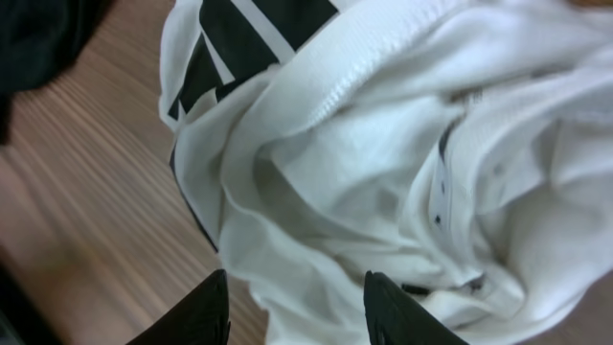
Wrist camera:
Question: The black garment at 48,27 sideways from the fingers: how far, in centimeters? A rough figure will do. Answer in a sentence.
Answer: With respect to the gripper tips, the lateral displacement of the black garment at 48,27 is 22 centimeters left.

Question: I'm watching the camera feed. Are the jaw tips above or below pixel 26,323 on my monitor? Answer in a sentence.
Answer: In the image, the jaw tips are above pixel 26,323.

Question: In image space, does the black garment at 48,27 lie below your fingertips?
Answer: No.

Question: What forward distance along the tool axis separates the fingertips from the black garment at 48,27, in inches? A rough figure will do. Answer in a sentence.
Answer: For the fingertips to be even with the black garment at 48,27, the arm must advance 8 inches.

